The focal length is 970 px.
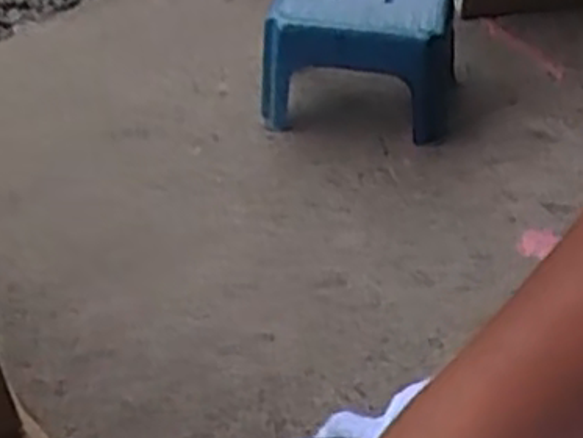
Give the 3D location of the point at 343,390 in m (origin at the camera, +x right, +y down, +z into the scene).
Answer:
(0.064, 0.210, 1.177)

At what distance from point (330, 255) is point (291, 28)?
0.33 meters

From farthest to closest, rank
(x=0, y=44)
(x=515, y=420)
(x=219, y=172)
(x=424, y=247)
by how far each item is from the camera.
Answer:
(x=0, y=44)
(x=219, y=172)
(x=424, y=247)
(x=515, y=420)

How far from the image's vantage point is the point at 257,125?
1.53 metres

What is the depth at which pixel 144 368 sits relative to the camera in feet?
3.99

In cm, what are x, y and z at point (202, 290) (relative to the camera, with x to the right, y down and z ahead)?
(-11.6, 9.5, 129.6)

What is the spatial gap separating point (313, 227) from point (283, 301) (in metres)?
0.16

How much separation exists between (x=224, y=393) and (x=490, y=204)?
48.4 cm

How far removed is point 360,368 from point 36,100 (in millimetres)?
673

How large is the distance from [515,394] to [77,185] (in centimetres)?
117.9

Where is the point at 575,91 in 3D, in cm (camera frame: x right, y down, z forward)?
(47.5, -21.2, 159.5)

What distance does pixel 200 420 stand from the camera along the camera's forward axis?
1.16m

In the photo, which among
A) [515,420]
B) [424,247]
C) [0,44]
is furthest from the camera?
[0,44]

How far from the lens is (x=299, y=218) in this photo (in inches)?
55.44

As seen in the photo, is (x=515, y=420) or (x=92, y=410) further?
(x=92, y=410)

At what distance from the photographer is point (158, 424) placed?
115.7cm

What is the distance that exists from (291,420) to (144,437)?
0.17 metres

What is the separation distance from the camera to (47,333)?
1.25 metres

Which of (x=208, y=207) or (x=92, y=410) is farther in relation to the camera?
(x=208, y=207)

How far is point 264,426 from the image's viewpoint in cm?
114.6

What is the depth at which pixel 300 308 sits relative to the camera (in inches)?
49.92

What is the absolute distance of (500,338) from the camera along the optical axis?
1.081 ft

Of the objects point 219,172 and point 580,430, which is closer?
point 580,430
